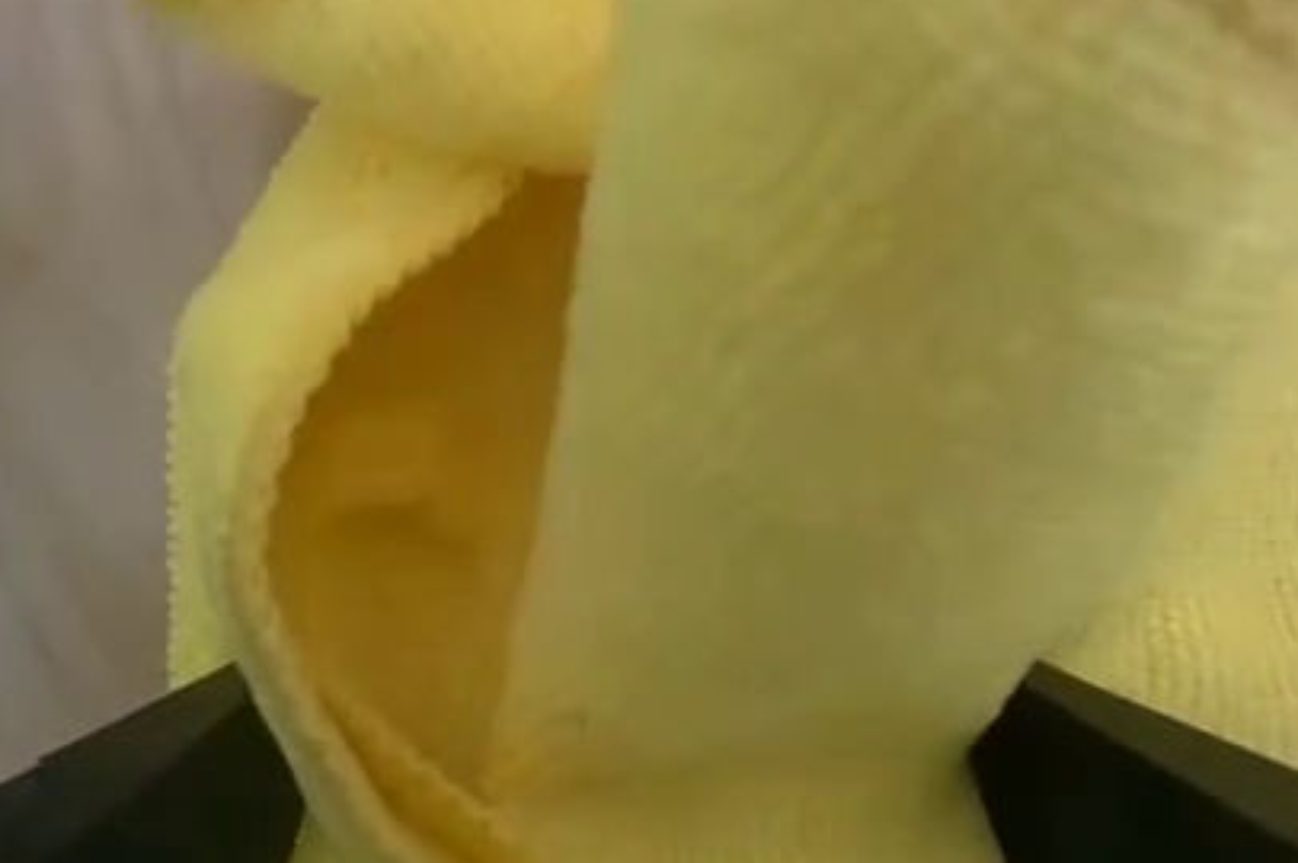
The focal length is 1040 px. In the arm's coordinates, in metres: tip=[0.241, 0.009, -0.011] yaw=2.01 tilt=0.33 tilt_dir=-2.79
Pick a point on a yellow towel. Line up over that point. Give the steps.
Yellow towel: pixel (829, 343)
Where the gripper would land: (656, 685)
Error right in the picture ≈ 0.007 m
Error up in the picture ≈ 0.031 m
Picture right, in the arm's axes = (cos(yaw), sin(yaw)) = (cos(2.01), sin(2.01)) = (-0.425, 0.905)
Picture up, in the arm's axes = (-sin(yaw), cos(yaw)) = (-0.905, -0.425)
Move = error right × picture right + error up × picture up = 0.007 × (-0.425, 0.905) + 0.031 × (-0.905, -0.425) = (-0.031, -0.007) m
Goal = tip + move = (0.241, 0.009) + (-0.031, -0.007) = (0.210, 0.002) m
Distance to move = √((-0.031)² + (-0.007)²) = 0.032 m
Lined up before the move (within 0.02 m)? 0.032 ≥ 0.02, so no
